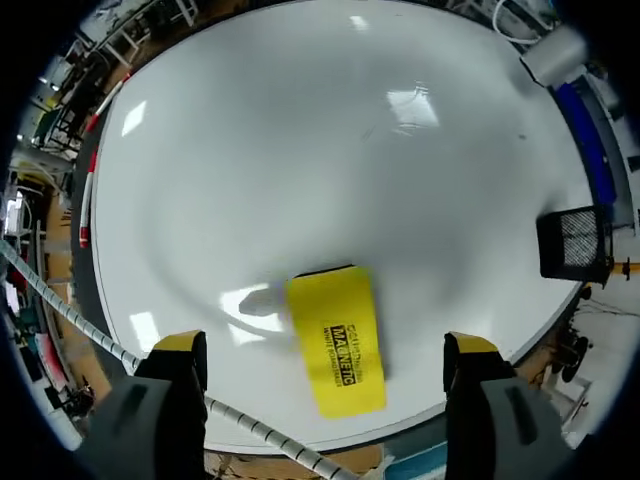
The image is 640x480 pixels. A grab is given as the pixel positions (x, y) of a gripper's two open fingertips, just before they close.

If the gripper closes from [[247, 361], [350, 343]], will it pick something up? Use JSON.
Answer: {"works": false, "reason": "finger_hits_object"}

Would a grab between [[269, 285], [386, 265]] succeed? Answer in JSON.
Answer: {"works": false, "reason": "off_balance"}

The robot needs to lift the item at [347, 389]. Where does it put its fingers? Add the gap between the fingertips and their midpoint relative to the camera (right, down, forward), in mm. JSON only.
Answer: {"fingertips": [[291, 353], [388, 333]], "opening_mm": 71, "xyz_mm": [10, 71, 136]}

